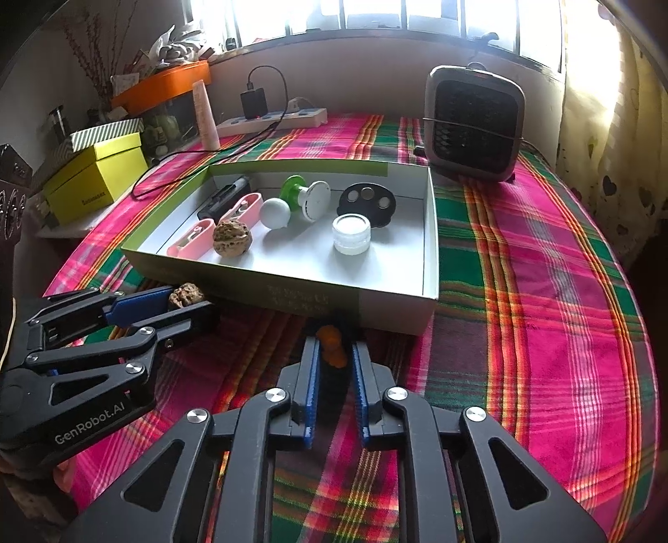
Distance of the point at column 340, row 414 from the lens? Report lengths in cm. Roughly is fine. about 11 centimeters
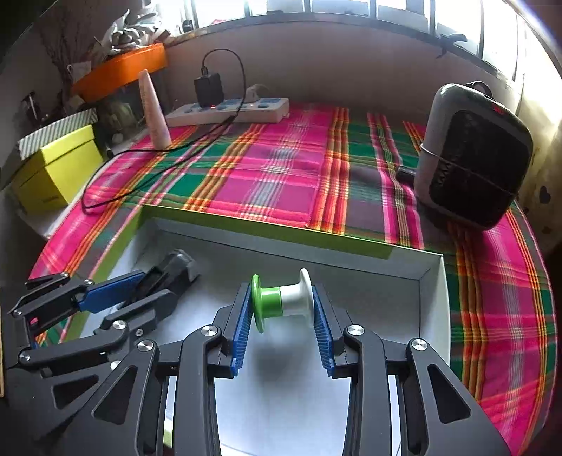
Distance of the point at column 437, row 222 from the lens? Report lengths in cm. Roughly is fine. about 17 centimeters
